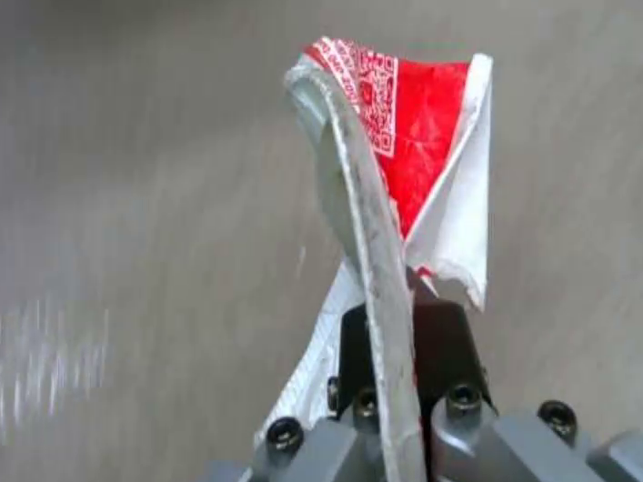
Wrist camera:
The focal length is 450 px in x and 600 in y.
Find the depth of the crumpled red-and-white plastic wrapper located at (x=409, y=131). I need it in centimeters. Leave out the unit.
13.5

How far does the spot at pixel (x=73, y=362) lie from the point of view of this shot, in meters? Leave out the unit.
0.228

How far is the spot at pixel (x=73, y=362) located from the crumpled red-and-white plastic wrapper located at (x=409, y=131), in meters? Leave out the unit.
0.187

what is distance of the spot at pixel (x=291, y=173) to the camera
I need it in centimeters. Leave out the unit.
27.7

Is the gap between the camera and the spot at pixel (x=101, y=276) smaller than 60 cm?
yes

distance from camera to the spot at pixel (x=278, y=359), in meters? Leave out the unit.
0.222

